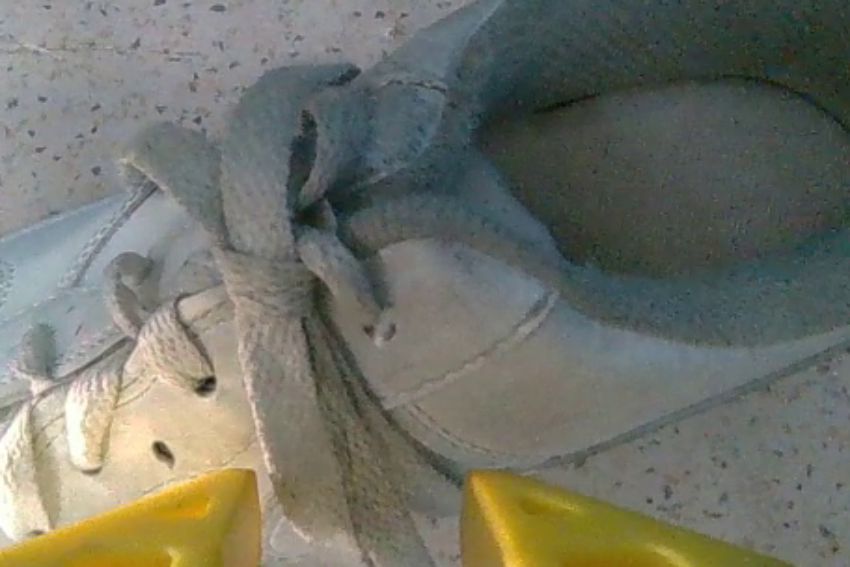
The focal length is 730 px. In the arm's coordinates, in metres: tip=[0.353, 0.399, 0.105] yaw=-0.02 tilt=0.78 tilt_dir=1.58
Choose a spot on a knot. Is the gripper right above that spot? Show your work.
Knot: at (265, 288)
Spot straight below the gripper: (360, 506)
Gap right in the image ~ -0.009 m
Gap up in the image ~ 0.024 m
Image right, in the arm's axes = (cos(yaw), sin(yaw)) = (cos(-0.02), sin(-0.02)) = (1.000, -0.020)
Image up, in the arm's axes = (-sin(yaw), cos(yaw)) = (0.020, 1.000)
Move = gap right * image right + gap up * image up = -0.009 * (1.000, -0.020) + 0.024 * (0.020, 1.000) = (-0.009, 0.024) m
Goal = tip + move = (0.353, 0.399) + (-0.009, 0.024) = (0.344, 0.423) m
Distance to move = sqrt((-0.009)**2 + 0.024**2) = 0.026 m
Lined up (within 0.02 m)? 0.026 >= 0.02, so no
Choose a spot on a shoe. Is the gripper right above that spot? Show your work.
Shoe: at (638, 185)
Spot straight below the gripper: (360, 506)
Gap right in the image ~ 0.072 m
Gap up in the image ~ 0.077 m
Image right, in the arm's axes = (cos(yaw), sin(yaw)) = (cos(-0.02), sin(-0.02)) = (1.000, -0.020)
Image up, in the arm's axes = (-sin(yaw), cos(yaw)) = (0.020, 1.000)
Move = gap right * image right + gap up * image up = 0.072 * (1.000, -0.020) + 0.077 * (0.020, 1.000) = (0.074, 0.076) m
Goal = tip + move = (0.353, 0.399) + (0.074, 0.076) = (0.427, 0.475) m
Distance to move = sqrt(0.074**2 + 0.076**2) = 0.106 m
Lined up (within 0.02 m)? 0.106 >= 0.02, so no
